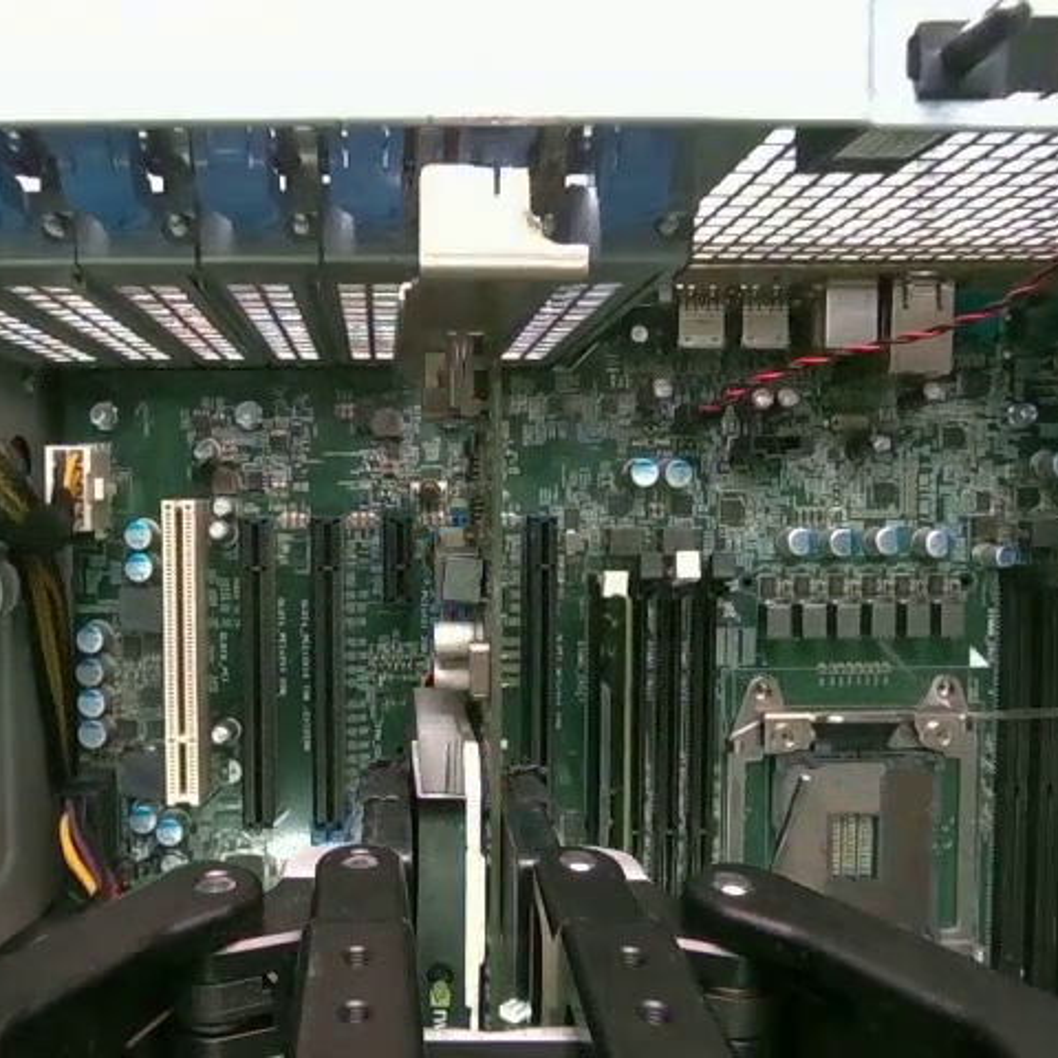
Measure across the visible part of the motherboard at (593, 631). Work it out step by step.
True size ≈ 28.1 cm
Opposite edges: (78, 631), (1043, 631)
Apparent size = 1043 − 78 = 965 px
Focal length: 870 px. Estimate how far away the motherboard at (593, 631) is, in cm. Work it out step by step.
Distance = focal length × true size ÷ apparent size = 870 × 28.1 ÷ 965 = 25.3 cm
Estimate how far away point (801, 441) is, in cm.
25.0
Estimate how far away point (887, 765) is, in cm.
25.4
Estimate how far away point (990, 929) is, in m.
0.26
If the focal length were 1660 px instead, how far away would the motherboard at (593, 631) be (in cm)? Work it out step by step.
Distance = focal length × true size ÷ apparent size = 1660 × 28.1 ÷ 965 = 48.3 cm
